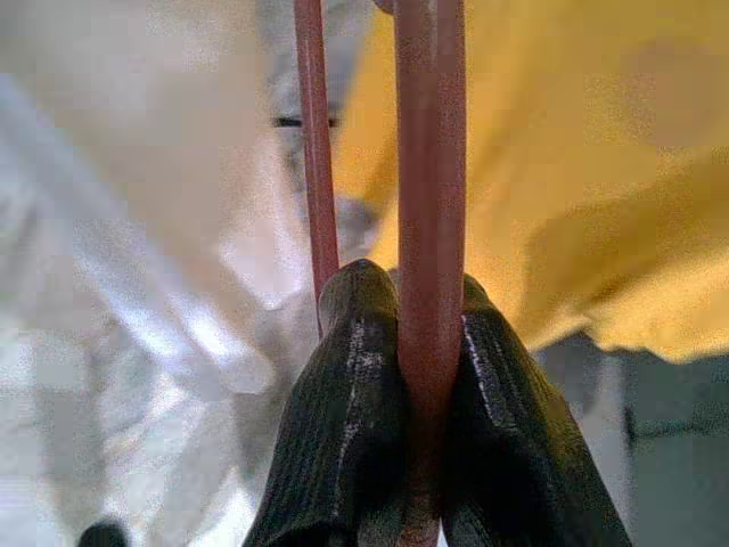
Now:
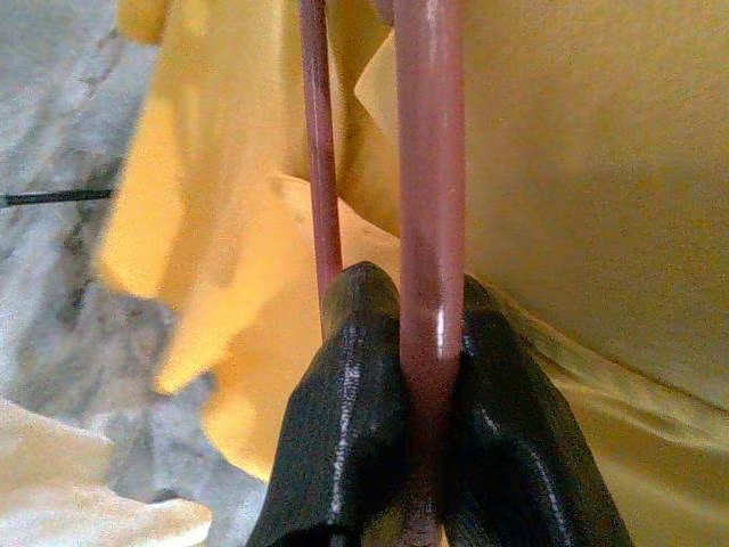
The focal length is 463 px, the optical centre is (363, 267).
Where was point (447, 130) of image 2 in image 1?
moved
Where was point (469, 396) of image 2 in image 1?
on the gripper
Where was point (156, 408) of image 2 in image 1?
hidden
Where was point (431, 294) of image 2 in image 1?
moved
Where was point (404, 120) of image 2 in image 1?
moved
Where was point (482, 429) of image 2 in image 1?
on the gripper
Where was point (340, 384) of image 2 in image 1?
on the gripper
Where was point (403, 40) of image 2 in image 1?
moved
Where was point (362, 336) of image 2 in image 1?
on the gripper
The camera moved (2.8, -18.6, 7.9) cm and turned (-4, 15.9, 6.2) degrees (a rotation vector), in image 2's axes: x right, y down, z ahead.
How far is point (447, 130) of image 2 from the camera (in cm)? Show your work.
In image 1: it moved, so can't triangulate
Depth by eye ≈ 5.8 cm
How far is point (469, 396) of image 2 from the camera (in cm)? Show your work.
In image 1: it moves with the camera, so can't triangulate
Depth by eye ≈ 5.8 cm
